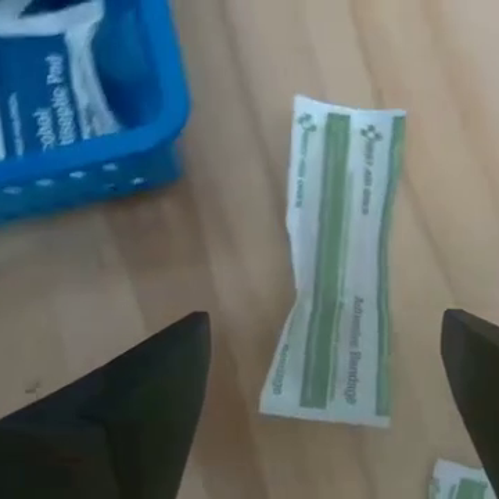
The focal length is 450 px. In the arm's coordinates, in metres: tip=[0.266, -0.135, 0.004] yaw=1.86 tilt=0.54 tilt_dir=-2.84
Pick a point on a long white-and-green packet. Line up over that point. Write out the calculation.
Long white-and-green packet: pixel (340, 258)
Going straight down, the gripper lands at: (328, 329)
Gap right in the image: about 0.004 m
Gap up in the image: about 0.020 m
Image right, in the arm's axes = (cos(yaw), sin(yaw)) = (cos(1.86), sin(1.86)) = (-0.285, 0.958)
Image up, in the arm's axes = (-sin(yaw), cos(yaw)) = (-0.958, -0.285)
Move = gap right * image right + gap up * image up = 0.004 * (-0.285, 0.958) + 0.020 * (-0.958, -0.285) = (-0.020, -0.002) m
Goal = tip + move = (0.266, -0.135) + (-0.020, -0.002) = (0.246, -0.137) m
Length of the move = sqrt((-0.020)^2 + (-0.002)^2) = 0.02010 m
Already lined up (within 0.02 m)? 0.02010 >= 0.02, so no
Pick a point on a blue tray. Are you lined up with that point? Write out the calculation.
Blue tray: pixel (14, 186)
Going straight down, the gripper lands at: (328, 329)
Gap right in the image: about -0.062 m
Gap up in the image: about 0.026 m
Image right, in the arm's axes = (cos(yaw), sin(yaw)) = (cos(1.86), sin(1.86)) = (-0.285, 0.958)
Image up, in the arm's axes = (-sin(yaw), cos(yaw)) = (-0.958, -0.285)
Move = gap right * image right + gap up * image up = -0.062 * (-0.285, 0.958) + 0.026 * (-0.958, -0.285) = (-0.007, -0.067) m
Goal = tip + move = (0.266, -0.135) + (-0.007, -0.067) = (0.259, -0.202) m
Length of the move = sqrt((-0.007)^2 + (-0.067)^2) = 0.067 m
Lined up (within 0.02 m)? 0.067 >= 0.02, so no
